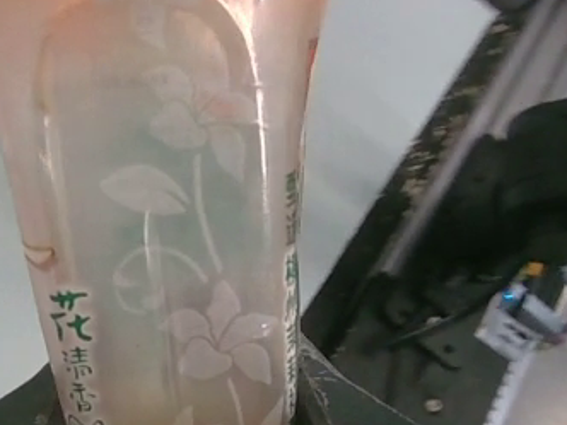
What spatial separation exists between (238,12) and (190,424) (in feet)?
0.177

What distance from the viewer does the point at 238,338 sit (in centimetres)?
8.8

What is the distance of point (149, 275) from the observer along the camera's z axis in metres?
0.082

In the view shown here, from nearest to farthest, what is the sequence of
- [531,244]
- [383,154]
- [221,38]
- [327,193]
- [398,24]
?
[221,38] < [531,244] < [327,193] < [383,154] < [398,24]

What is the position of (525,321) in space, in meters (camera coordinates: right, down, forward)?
(0.179, 0.083, 0.519)

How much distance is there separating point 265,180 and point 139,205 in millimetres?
16

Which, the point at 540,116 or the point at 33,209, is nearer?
the point at 33,209

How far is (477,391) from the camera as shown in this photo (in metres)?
0.479

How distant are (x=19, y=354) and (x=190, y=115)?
0.340 m

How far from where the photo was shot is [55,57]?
0.073 meters

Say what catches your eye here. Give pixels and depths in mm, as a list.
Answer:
- orange bottle [163, 272]: 82 mm

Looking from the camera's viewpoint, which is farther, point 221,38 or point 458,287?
point 458,287

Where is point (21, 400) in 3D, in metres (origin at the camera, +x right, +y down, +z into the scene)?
(-0.039, 0.028, 0.093)

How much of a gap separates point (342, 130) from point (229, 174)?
45.5 cm

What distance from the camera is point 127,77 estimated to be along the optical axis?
0.074 meters

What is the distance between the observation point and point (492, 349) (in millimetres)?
499

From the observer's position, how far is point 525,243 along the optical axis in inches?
17.30

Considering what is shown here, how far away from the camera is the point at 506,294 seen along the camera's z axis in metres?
0.518
